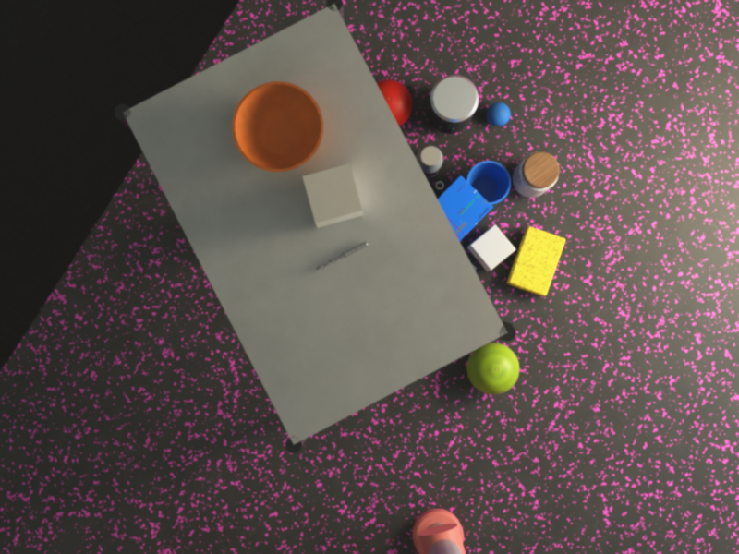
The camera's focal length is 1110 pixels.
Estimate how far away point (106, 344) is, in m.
1.80
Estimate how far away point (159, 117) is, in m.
1.21
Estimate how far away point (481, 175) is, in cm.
180.7
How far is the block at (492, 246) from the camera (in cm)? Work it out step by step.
Physical size: about 5.6 cm
Edges: (477, 259), (504, 237)
Apparent size = sqrt((504 - 477)^2 + (259 - 237)^2) = 35 px
Depth = focal length * physical size / apparent size = 1110 * 5.6 / 35 = 177.6 cm
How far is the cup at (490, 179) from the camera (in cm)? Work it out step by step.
Physical size: about 6.9 cm
Edges: (475, 165), (506, 195)
Apparent size = sqrt((506 - 475)^2 + (195 - 165)^2) = 43 px
Depth = focal length * physical size / apparent size = 1110 * 6.9 / 43 = 178.1 cm
